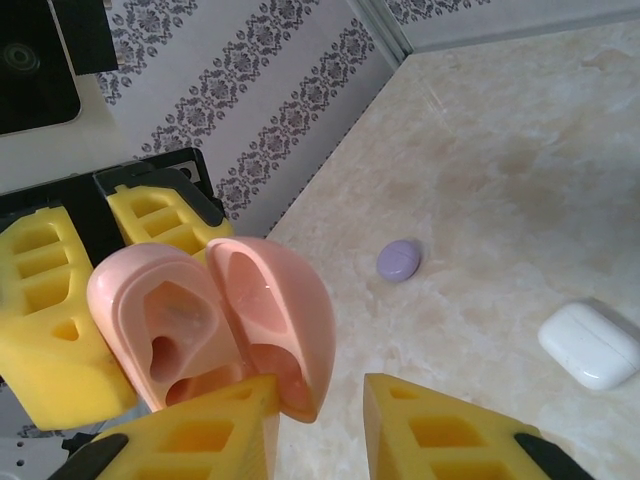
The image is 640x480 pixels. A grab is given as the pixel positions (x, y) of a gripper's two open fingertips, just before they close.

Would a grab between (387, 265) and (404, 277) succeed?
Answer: No

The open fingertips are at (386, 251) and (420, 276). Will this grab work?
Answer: Yes

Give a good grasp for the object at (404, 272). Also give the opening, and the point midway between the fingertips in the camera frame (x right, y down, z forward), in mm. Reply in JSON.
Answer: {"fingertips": [[379, 286], [423, 242]], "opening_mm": 70, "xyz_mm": [90, 23, 437]}

